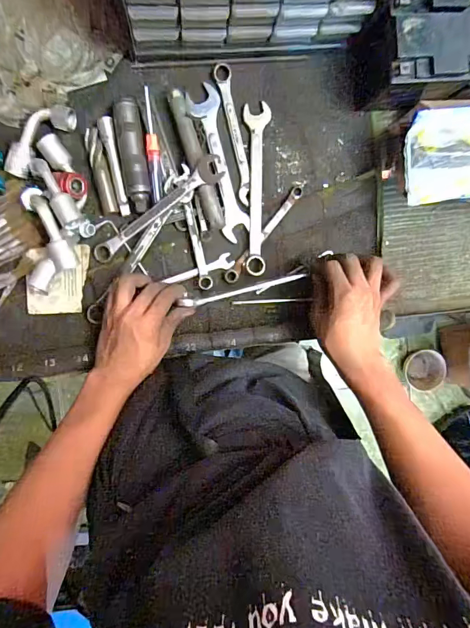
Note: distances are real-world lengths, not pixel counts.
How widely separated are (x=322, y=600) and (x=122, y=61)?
569 mm

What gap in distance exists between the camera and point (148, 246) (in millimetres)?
517

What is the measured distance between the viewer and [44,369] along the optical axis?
499 mm

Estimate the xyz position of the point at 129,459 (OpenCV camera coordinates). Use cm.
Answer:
(-10.0, 13.8, 37.7)

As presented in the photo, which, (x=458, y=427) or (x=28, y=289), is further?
(x=458, y=427)

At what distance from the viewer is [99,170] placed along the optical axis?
0.50 meters

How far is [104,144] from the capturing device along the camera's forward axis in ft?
1.62

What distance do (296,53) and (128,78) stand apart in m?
0.22

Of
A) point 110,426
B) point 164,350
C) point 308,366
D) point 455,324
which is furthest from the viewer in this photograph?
point 455,324

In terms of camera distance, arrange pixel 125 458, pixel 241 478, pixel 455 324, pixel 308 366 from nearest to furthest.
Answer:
pixel 241 478 → pixel 125 458 → pixel 308 366 → pixel 455 324

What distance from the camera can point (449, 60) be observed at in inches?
17.95

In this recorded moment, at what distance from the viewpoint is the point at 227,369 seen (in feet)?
1.63

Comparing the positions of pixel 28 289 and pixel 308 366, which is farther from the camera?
pixel 308 366

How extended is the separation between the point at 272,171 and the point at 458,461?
40.5cm

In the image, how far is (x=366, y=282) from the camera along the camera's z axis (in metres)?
0.46

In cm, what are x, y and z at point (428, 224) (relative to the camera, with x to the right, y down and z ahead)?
(28.1, -13.0, 57.9)

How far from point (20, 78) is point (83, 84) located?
0.07 m

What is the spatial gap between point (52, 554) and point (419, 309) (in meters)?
0.54

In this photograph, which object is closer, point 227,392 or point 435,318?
point 227,392

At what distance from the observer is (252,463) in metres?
0.33

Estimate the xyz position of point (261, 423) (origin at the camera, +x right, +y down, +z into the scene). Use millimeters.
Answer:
(27, 111, 404)

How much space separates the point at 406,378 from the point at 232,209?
1099mm

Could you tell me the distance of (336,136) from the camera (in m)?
0.55
